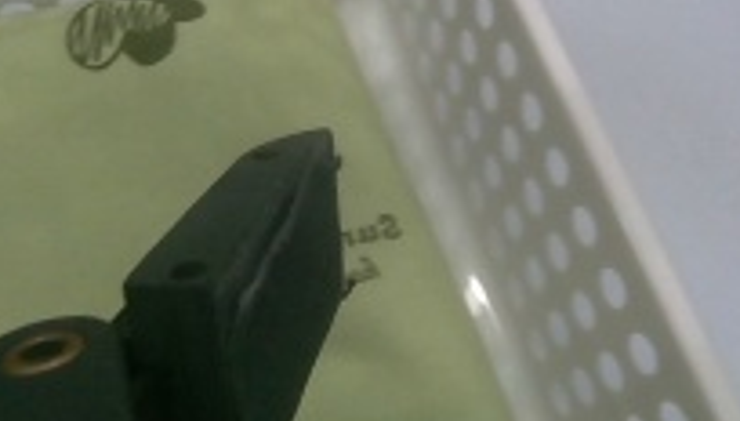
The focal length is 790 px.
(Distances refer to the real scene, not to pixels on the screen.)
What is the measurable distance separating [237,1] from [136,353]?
0.154 meters

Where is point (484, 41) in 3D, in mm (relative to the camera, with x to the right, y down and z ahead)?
(27, -40, 182)

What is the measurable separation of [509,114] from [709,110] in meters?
0.106

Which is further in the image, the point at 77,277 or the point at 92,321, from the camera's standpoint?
the point at 77,277

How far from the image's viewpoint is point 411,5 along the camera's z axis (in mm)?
221

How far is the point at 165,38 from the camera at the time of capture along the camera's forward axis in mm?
203

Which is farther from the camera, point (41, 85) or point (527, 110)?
point (41, 85)

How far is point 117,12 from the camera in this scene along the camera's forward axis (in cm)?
20.6

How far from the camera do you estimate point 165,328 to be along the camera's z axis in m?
0.072

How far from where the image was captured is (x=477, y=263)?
0.712ft

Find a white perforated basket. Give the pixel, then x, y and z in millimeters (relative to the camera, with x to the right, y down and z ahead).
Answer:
(524, 154), at (36, -13, 179)

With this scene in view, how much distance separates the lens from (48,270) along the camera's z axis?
18.4cm

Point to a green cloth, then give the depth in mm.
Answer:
[88, 190], 191 mm

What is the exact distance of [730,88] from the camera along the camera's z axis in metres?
0.252

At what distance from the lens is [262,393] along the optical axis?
0.079 metres

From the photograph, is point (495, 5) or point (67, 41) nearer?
point (495, 5)

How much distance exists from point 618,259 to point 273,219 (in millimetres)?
90

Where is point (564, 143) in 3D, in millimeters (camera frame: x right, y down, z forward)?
(41, -14, 160)
